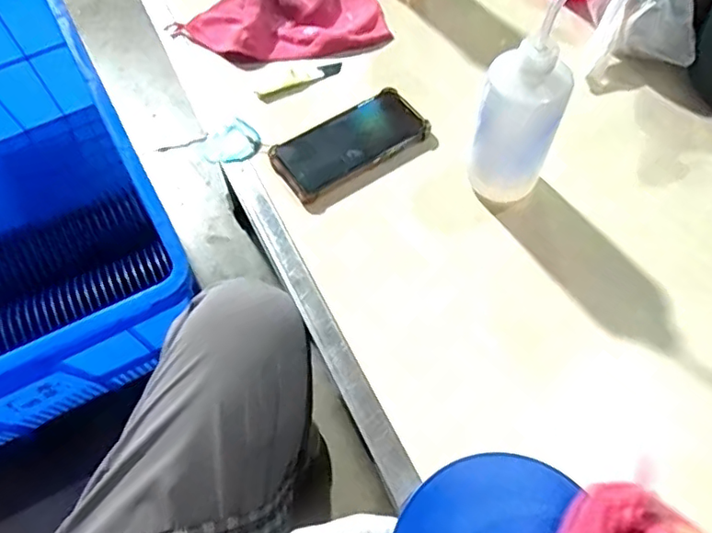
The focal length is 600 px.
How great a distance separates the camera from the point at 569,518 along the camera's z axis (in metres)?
0.42

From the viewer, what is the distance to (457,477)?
44.5cm

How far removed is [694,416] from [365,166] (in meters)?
0.37

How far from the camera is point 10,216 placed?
108.7 centimetres

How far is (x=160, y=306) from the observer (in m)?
0.67

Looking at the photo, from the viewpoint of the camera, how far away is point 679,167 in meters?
0.61

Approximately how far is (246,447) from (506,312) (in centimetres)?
25.8

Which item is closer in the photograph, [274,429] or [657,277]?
[274,429]

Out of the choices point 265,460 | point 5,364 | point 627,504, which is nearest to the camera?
point 627,504

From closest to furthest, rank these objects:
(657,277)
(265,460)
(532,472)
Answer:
(532,472), (265,460), (657,277)

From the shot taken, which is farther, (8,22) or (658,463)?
(8,22)

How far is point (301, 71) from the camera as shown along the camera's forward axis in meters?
0.69

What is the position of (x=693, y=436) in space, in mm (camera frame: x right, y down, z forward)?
(270, 136, 476)

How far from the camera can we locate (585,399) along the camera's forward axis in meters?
0.51

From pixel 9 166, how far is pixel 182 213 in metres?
0.32

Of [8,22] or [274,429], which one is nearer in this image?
[274,429]

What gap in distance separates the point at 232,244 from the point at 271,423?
663 mm

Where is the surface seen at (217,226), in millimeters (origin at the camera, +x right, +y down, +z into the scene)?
(-267, -77, 1149)

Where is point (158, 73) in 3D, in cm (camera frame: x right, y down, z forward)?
(-45.9, -45.1, 138.7)

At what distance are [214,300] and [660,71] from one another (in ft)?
1.82

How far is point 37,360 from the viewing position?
2.079 ft

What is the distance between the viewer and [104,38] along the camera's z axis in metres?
1.41

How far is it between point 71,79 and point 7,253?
1.197ft
